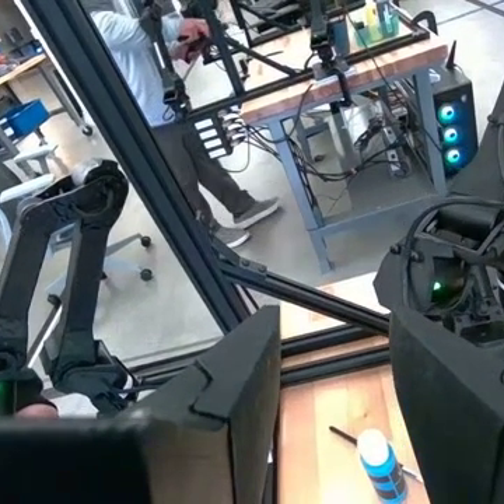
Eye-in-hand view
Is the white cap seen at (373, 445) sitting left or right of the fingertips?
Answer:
Right
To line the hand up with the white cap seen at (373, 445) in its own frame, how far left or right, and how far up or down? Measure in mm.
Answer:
Right 62 mm; down 277 mm
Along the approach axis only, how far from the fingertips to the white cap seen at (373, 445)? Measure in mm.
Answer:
Around 247 mm
